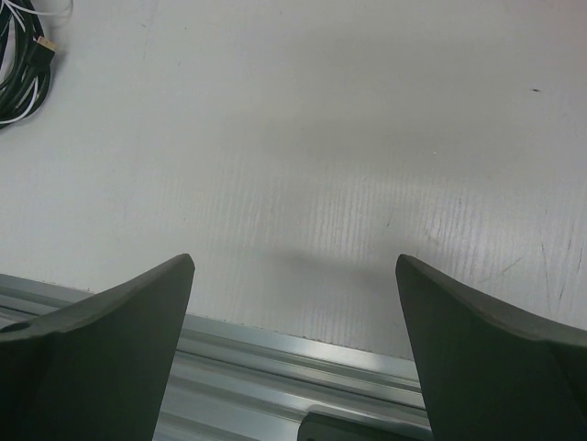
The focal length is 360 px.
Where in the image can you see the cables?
(23, 55)

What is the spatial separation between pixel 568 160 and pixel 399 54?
0.406ft

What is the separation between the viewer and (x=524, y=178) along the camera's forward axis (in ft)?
0.72

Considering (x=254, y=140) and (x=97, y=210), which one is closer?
(x=254, y=140)

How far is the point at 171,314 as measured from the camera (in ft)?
0.42

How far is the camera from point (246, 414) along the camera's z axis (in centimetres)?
25.9

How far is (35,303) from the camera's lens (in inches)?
12.29

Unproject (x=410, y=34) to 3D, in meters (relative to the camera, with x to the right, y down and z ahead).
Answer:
(0.078, -0.128, 0.238)

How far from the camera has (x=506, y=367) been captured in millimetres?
72

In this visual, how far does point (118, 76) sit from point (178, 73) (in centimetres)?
5.6

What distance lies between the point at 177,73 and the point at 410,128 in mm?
184

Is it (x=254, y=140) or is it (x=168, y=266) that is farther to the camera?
(x=254, y=140)

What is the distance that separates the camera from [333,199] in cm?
24.8

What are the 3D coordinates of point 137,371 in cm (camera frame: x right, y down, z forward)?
(-4.5, 4.1, 10.0)

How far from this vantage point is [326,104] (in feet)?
0.82

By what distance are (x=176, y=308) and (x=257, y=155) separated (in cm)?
15.4

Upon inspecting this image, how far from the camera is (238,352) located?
10.40 inches

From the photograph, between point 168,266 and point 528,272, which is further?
point 528,272
